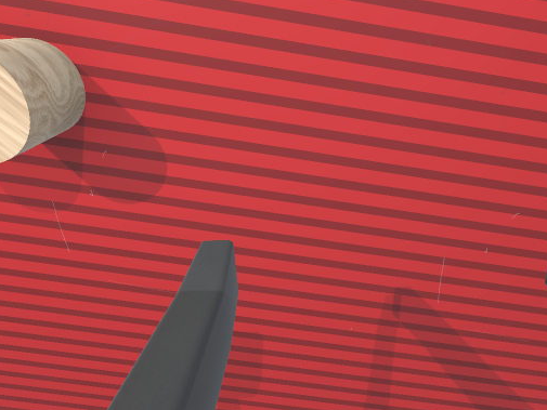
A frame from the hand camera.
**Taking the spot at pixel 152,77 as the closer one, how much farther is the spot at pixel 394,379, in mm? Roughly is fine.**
88 millimeters, approximately.

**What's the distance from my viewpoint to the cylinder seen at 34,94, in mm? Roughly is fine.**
Depth: 165 millimeters.

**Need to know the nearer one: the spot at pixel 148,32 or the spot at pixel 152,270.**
I'd say the spot at pixel 148,32.

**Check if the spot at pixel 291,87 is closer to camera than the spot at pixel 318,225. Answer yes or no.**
Yes

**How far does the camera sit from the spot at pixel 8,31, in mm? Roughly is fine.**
The depth is 196 millimeters.

